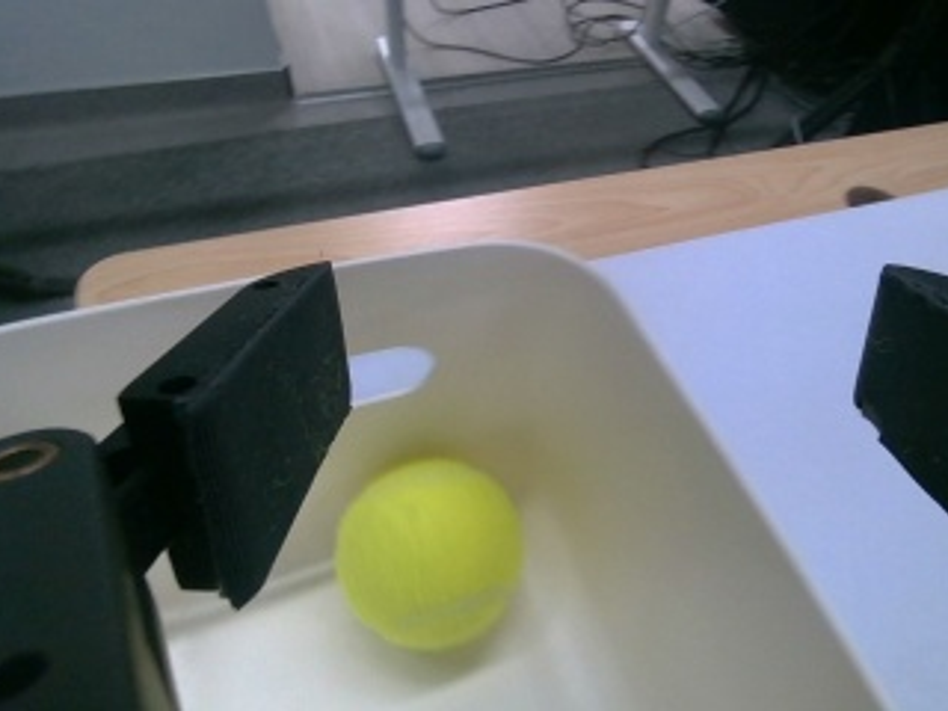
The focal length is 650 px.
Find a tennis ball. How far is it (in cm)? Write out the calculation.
Location: (431, 537)
Endpoints: (429, 460), (429, 650)
Size in pixels = 650 - 460 = 190 px
Real size ≈ 6.3 cm
Distance = focal length * real size / size in pixels = 650 * 6.3 / 190 = 21.6 cm
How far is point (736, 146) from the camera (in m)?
1.713
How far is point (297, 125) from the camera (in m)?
1.519
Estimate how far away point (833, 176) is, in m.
0.531
